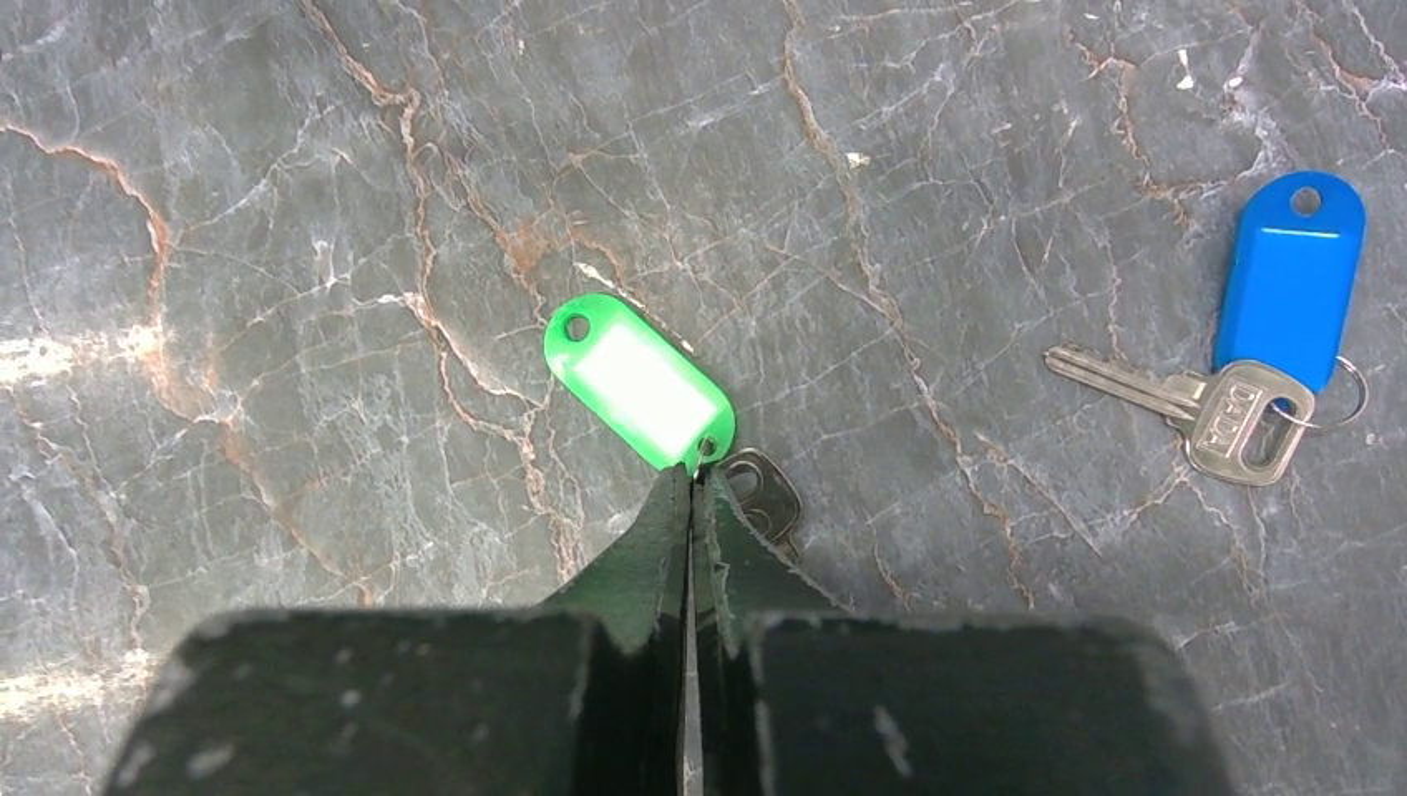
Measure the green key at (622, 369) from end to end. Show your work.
Actual size: about 4.8 cm
Edges: (558, 311), (720, 458)
Size in the image = sqrt((720 - 558)^2 + (458 - 311)^2) = 219 px
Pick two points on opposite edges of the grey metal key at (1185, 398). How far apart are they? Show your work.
Actual size: about 5.1 cm
Edges: (1061, 345), (1296, 445)
Size in the image = sqrt((1296 - 1061)^2 + (445 - 345)^2) = 255 px
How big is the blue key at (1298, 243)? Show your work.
Actual size: about 3.9 cm
Edges: (1272, 366), (1314, 173)
Size in the image = sqrt((1314 - 1272)^2 + (366 - 173)^2) = 198 px
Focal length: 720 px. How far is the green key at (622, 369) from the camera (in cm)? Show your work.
Depth = focal length * actual size / size in the image = 720 * 4.8 / 219 = 15.8 cm
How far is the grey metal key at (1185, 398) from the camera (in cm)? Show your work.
Depth = focal length * actual size / size in the image = 720 * 5.1 / 255 = 14.4 cm
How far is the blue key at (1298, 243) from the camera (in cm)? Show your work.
Depth = focal length * actual size / size in the image = 720 * 3.9 / 198 = 14.2 cm
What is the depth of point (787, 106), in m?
0.161
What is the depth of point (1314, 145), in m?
0.154
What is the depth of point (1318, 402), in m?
0.151
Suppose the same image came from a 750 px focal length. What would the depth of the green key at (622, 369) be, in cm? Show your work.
Depth = focal length * actual size / size in the image = 750 * 4.8 / 219 = 16.4 cm
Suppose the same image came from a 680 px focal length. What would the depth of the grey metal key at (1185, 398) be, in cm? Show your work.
Depth = focal length * actual size / size in the image = 680 * 5.1 / 255 = 13.6 cm
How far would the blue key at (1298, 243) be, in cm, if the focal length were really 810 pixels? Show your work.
Depth = focal length * actual size / size in the image = 810 * 3.9 / 198 = 16.0 cm
